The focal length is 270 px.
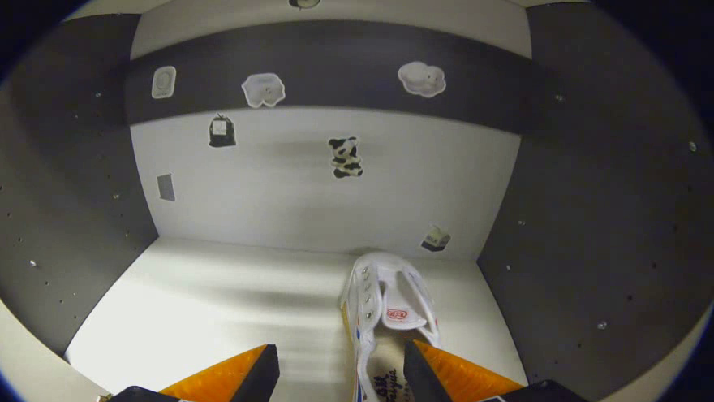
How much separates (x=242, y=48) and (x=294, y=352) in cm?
36.0

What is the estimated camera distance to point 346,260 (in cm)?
33.5

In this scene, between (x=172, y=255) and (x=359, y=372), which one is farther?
(x=172, y=255)

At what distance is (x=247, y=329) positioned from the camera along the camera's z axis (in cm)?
21.2

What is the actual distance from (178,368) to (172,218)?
254 millimetres

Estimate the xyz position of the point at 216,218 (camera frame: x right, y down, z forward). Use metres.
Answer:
(-0.194, 0.023, 0.322)

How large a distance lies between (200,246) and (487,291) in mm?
410

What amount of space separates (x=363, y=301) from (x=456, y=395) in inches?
4.92

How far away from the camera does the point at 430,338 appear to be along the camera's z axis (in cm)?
15.8

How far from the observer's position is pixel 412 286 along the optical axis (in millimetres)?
202

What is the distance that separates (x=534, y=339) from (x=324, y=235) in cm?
28.7

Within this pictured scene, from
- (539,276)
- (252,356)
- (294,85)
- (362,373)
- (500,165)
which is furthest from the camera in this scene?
(500,165)

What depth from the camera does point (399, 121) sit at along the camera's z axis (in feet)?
0.876

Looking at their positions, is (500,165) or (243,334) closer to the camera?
(243,334)

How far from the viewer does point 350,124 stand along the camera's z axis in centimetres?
26.9

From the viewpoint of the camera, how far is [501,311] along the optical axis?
0.251 metres

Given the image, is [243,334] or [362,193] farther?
[362,193]

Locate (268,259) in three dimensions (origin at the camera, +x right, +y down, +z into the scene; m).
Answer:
(-0.117, 0.086, 0.320)

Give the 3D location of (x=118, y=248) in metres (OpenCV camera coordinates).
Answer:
(-0.320, 0.059, 0.234)

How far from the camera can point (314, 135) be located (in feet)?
0.900

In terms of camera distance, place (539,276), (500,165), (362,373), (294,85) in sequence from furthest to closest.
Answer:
(500,165), (294,85), (539,276), (362,373)

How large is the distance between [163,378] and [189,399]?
16.0 cm

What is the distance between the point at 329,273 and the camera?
1.013 feet
